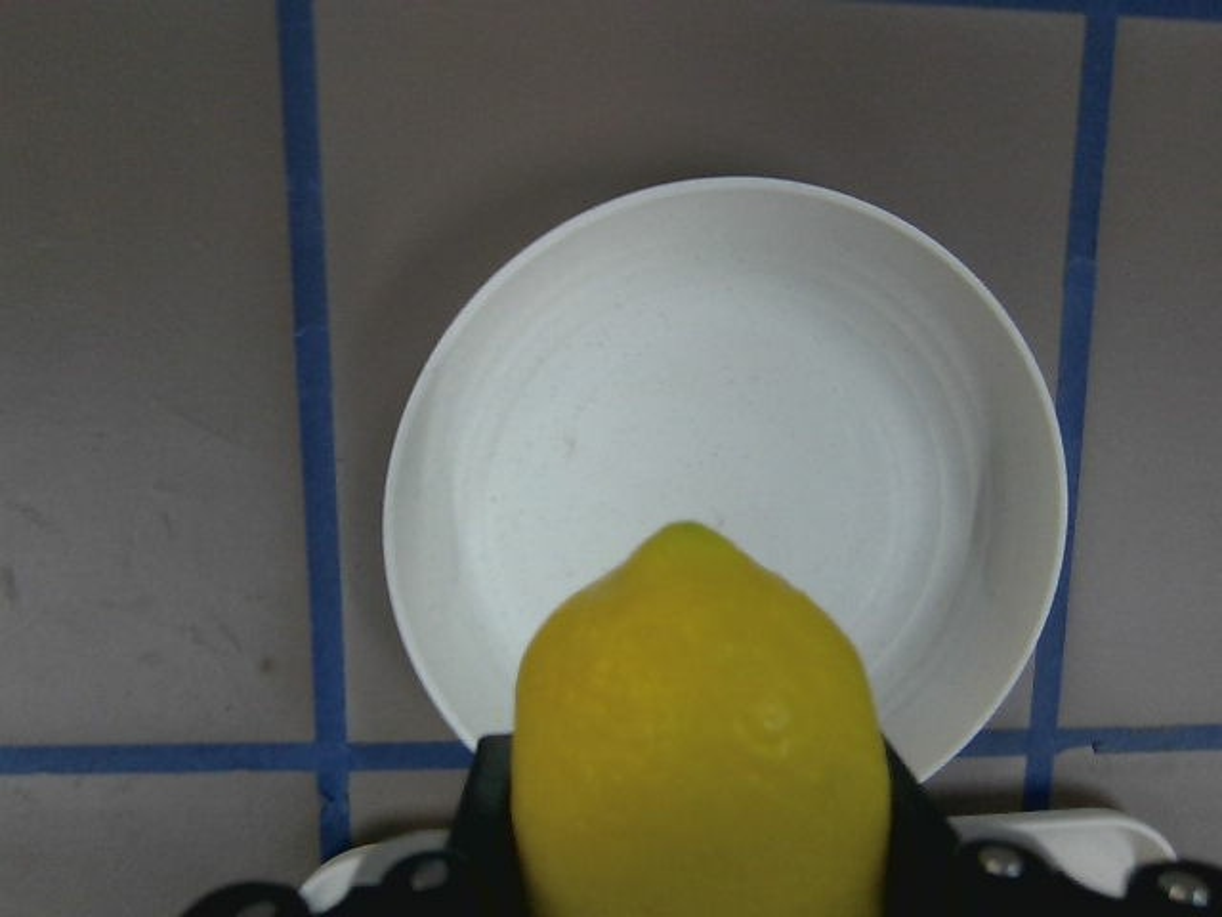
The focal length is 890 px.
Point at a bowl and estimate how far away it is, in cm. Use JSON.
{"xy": [753, 358], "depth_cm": 26.9}
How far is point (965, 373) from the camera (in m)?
0.266
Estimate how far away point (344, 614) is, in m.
0.277
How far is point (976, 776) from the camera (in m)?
0.305
